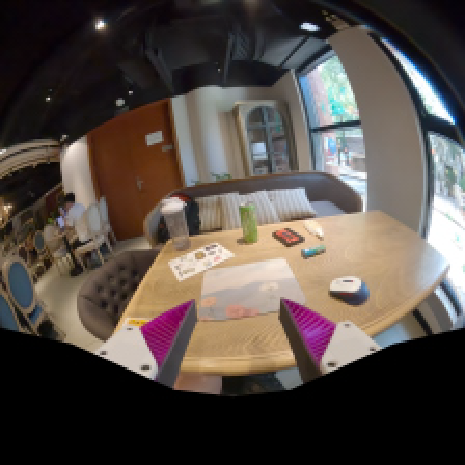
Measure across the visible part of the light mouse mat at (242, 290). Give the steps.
Real size ~ 25.6 cm
Edge pixels: (201, 297), (296, 282)
Size in pixels = sqrt((296 - 201)**2 + (297 - 282)**2) = 96 px
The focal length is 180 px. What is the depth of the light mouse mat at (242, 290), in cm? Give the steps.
Depth = focal length * real size / size in pixels = 180 * 25.6 / 96 = 48.0 cm
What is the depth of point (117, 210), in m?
2.986
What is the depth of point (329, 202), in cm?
149.9
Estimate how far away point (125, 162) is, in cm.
274.2
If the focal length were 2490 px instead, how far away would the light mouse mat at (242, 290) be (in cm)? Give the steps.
Depth = focal length * real size / size in pixels = 2490 * 25.6 / 96 = 664.0 cm
